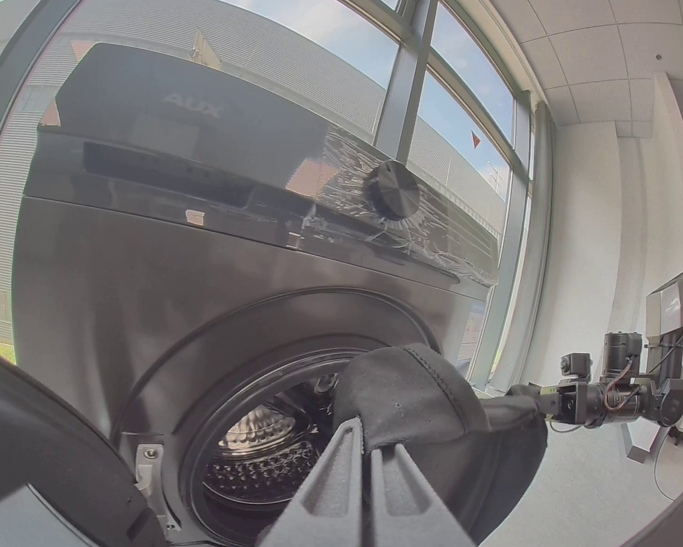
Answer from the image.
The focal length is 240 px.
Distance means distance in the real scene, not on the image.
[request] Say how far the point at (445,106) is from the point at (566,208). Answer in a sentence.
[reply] A straight line from the point at (445,106) to the point at (566,208) would be 1.66 metres long.
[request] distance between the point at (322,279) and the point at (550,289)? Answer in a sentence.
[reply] The actual distance between the point at (322,279) and the point at (550,289) is close to 2.53 metres.
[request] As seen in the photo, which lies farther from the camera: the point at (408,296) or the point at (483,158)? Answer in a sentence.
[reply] Between the point at (408,296) and the point at (483,158), the more distant from the lens is the point at (483,158).
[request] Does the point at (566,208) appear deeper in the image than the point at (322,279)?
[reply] Yes.
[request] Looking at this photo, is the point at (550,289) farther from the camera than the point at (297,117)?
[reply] Yes.
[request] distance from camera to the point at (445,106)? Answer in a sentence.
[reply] Looking through the camera, the point at (445,106) is about 1.27 metres away.
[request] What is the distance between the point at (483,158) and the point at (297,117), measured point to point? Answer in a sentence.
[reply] Between the point at (483,158) and the point at (297,117), the distance is 1.89 metres.
